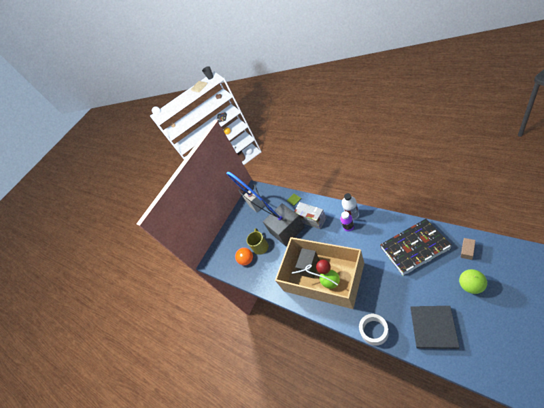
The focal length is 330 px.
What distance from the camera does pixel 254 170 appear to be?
2.950 m

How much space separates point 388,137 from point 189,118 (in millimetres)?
1583

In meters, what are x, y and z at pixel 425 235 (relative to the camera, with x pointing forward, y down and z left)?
(1.330, 0.126, -0.613)

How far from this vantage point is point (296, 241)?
142.7cm

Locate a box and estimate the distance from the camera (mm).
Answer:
(434, 327), 1143 mm

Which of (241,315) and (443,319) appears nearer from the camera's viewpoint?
(443,319)

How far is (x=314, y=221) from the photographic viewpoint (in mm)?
1503

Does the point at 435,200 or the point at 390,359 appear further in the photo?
the point at 435,200

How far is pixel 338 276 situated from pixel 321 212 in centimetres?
30.9

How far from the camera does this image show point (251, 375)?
6.426ft

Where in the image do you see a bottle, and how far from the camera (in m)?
(350,206), 1.434 m

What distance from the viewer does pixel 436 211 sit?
216.8 cm

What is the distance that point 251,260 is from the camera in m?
1.534

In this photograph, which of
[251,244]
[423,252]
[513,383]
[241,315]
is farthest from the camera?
[241,315]

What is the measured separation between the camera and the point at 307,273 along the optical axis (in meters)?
1.387

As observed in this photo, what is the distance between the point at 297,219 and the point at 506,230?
1.347 m

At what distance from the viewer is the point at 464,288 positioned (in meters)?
1.162

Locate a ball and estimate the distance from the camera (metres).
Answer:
[323, 266], 1.288 metres

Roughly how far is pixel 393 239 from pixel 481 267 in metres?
0.318

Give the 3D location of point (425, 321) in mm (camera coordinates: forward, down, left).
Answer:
(1163, 410, -536)
